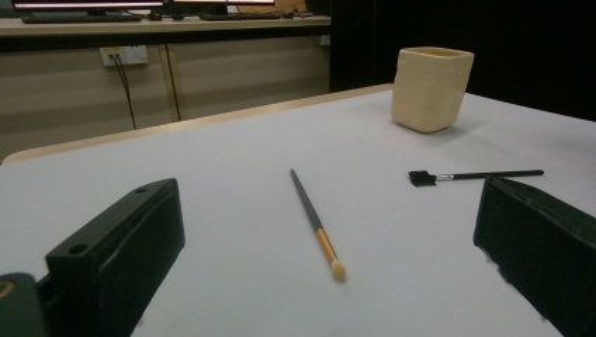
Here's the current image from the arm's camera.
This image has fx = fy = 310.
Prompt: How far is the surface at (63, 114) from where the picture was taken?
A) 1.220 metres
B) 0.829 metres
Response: A) 1.220 metres

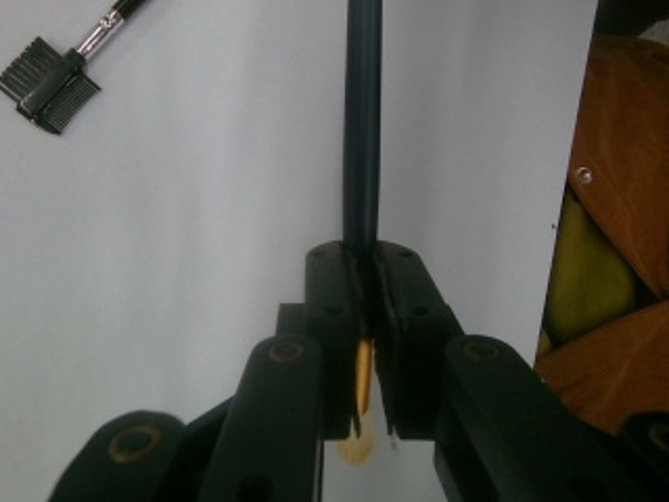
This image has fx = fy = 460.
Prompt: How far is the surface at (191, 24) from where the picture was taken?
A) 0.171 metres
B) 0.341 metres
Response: A) 0.171 metres

